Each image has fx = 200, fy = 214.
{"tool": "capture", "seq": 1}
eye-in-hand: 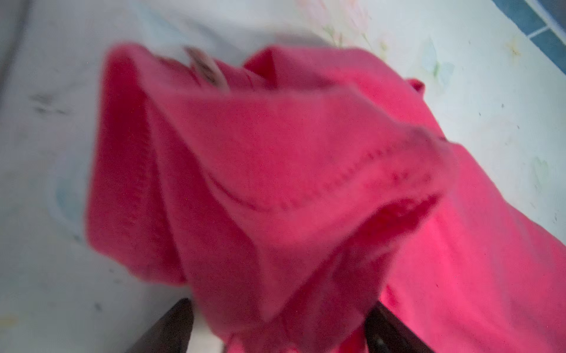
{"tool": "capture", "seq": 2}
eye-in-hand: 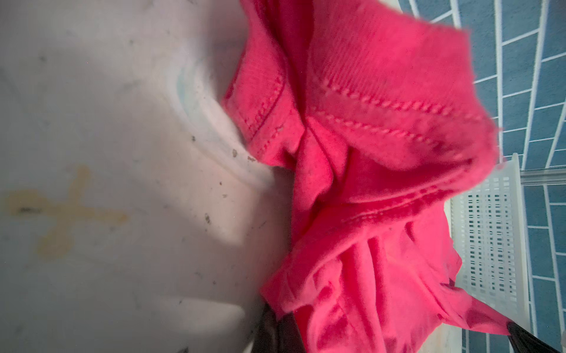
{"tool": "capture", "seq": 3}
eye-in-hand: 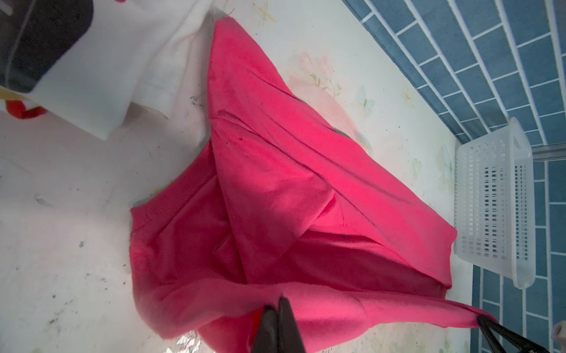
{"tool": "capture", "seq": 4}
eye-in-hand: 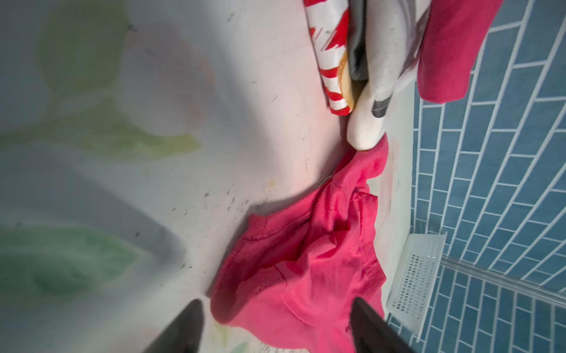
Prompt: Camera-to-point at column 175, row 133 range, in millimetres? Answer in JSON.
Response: {"estimate_mm": 94}

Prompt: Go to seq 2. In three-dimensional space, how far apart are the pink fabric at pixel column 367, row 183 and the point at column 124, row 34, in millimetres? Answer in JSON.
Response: {"estimate_mm": 97}

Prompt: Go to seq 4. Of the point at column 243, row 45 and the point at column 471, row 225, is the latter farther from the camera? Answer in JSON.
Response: {"estimate": true}

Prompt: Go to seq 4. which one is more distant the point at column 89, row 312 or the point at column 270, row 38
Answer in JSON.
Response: {"estimate": "point at column 270, row 38"}

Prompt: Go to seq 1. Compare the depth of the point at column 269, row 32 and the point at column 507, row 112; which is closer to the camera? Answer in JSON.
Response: {"estimate": "point at column 269, row 32"}

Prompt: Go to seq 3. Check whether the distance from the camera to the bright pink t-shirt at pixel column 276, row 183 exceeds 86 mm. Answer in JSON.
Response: {"estimate": true}

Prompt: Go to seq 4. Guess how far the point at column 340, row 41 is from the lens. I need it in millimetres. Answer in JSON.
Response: {"estimate_mm": 142}

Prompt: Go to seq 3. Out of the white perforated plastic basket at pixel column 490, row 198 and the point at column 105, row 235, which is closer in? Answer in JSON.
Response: {"estimate": "point at column 105, row 235"}

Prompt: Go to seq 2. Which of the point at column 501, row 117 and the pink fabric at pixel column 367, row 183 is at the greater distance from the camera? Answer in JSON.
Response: {"estimate": "point at column 501, row 117"}

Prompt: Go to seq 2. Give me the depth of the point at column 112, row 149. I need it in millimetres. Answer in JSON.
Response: {"estimate_mm": 61}

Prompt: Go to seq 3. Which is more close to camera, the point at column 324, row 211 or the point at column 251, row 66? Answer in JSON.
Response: {"estimate": "point at column 251, row 66"}

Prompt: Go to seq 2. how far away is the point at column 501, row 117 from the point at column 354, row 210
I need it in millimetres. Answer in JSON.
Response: {"estimate_mm": 591}

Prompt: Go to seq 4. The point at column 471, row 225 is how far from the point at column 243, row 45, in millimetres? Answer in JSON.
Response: {"estimate_mm": 865}

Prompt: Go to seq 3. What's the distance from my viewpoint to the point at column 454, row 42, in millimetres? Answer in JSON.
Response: {"estimate_mm": 359}

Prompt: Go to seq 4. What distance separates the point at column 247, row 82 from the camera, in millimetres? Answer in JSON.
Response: {"estimate_mm": 117}

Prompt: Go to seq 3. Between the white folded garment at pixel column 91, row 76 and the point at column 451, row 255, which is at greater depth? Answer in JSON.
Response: {"estimate": "point at column 451, row 255"}

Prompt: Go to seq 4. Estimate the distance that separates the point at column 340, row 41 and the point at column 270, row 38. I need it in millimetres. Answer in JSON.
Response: {"estimate_mm": 55}

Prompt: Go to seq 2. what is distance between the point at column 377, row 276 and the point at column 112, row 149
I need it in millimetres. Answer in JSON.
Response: {"estimate_mm": 157}

